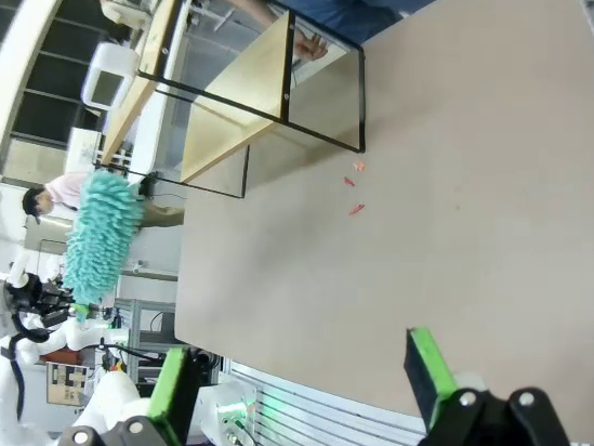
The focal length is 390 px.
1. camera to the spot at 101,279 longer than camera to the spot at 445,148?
Yes.
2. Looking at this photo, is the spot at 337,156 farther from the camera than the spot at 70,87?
No.
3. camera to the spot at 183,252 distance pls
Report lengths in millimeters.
Approximately 1216 mm.
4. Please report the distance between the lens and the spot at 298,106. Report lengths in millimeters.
Approximately 782 mm.
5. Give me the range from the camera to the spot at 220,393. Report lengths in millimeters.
Approximately 1002 mm.
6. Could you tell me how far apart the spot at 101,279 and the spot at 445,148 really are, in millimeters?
Approximately 597 mm.
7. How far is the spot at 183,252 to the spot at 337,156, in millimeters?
Approximately 738 mm.
